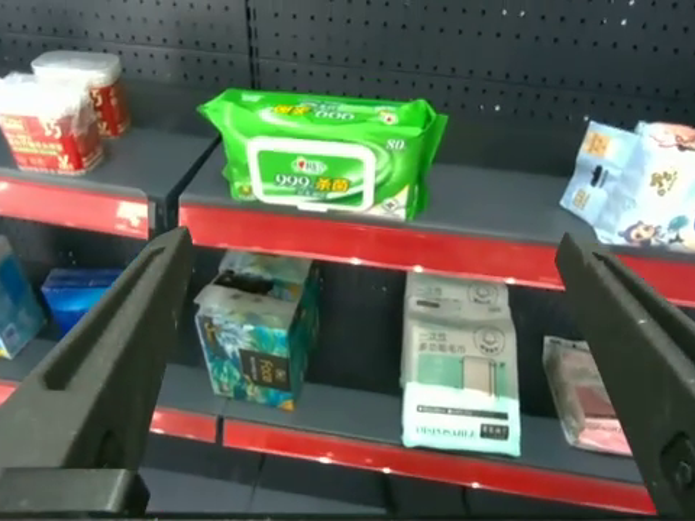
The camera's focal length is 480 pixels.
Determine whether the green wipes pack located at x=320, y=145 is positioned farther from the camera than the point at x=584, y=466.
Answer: No
